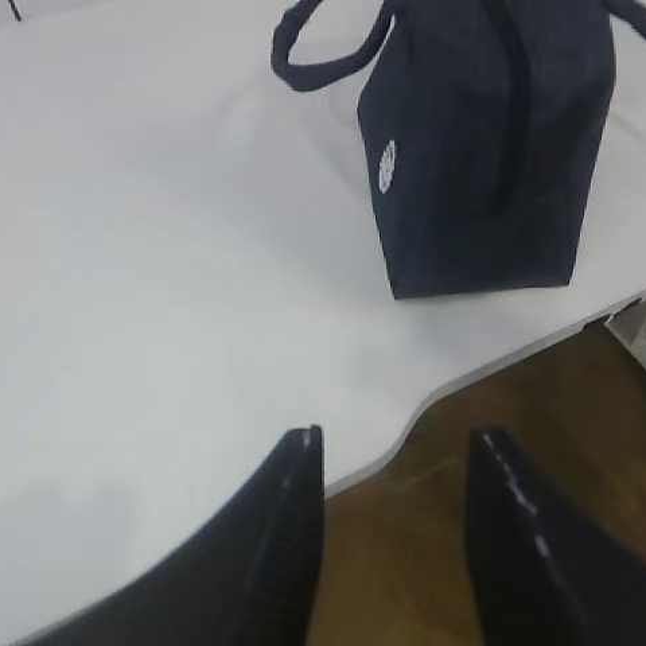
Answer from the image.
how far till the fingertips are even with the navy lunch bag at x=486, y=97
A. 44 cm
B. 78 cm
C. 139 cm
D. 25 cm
D
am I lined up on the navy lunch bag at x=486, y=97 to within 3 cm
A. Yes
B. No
B
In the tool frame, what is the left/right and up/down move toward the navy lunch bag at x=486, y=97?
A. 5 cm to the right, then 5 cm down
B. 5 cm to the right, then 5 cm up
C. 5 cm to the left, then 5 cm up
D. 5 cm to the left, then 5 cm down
B
